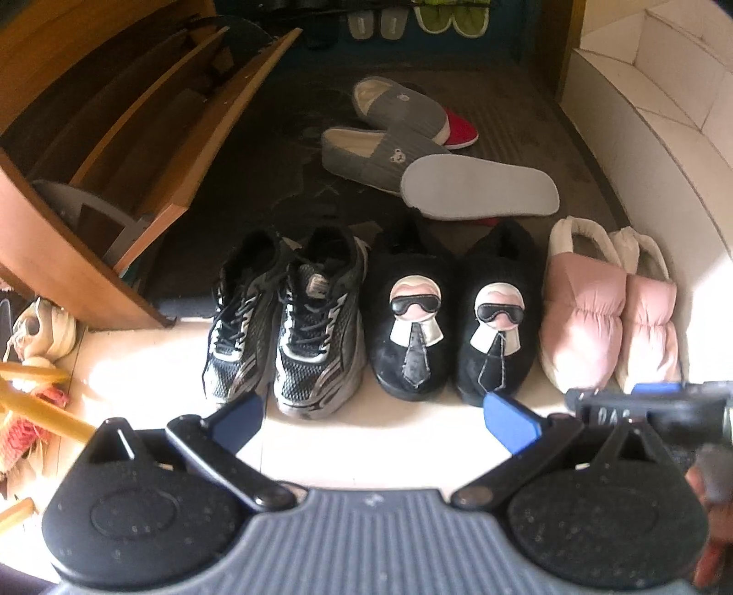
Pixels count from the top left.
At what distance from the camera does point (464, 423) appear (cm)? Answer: Roughly 37.4 cm.
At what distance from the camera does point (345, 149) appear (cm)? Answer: Roughly 51.1 cm.
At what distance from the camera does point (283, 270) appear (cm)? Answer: Roughly 39.1 cm.
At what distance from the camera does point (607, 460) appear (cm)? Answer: Roughly 6.3 cm.
